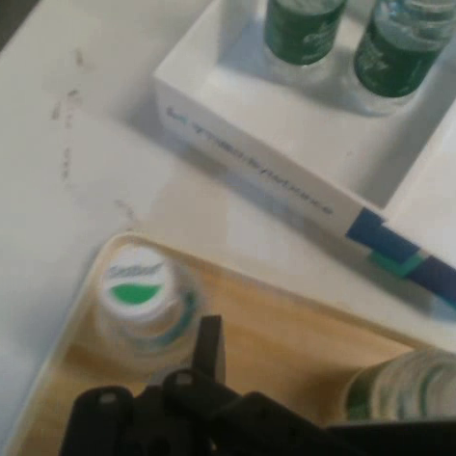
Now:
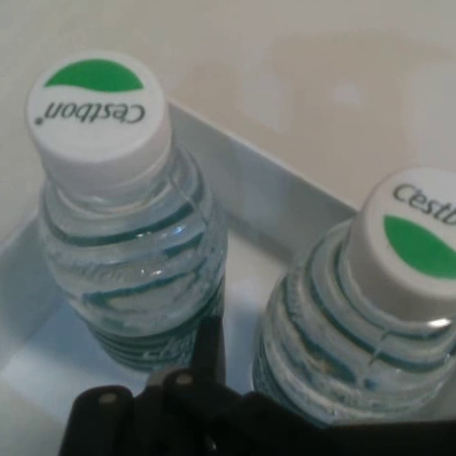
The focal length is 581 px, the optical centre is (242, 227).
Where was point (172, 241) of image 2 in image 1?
out of view
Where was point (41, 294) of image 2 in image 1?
[230, 29]
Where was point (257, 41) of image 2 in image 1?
out of view
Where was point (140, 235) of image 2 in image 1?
out of view
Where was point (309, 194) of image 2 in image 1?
out of view
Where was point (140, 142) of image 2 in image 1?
out of view
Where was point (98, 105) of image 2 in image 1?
out of view
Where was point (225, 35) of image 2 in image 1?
out of view
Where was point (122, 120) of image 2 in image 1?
out of view
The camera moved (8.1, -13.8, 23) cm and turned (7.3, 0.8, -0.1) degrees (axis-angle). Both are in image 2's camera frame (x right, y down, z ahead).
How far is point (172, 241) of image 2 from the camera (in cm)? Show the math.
In image 1: out of view, so can't triangulate
Depth ≈ 18.0 cm
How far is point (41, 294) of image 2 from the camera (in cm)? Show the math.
In image 1: (230, 29)
Lens distortion: small
Without the rotation = (230, 29) rotated by (-7.3, -0.8, 0.1) degrees = (223, 109)
Parallax in y = 109 - 294 = -185 px
Pixels from centre = 109 - 227 = -118 px
Depth = (focal length · move down - pixels from centre · move ahead) / parallax = (581 · (-13.8) - (-118) · 23) / (-185) = (-8017.8 - (-2714)) / (-185) = -5303.8 / (-185) = 28.7 cm
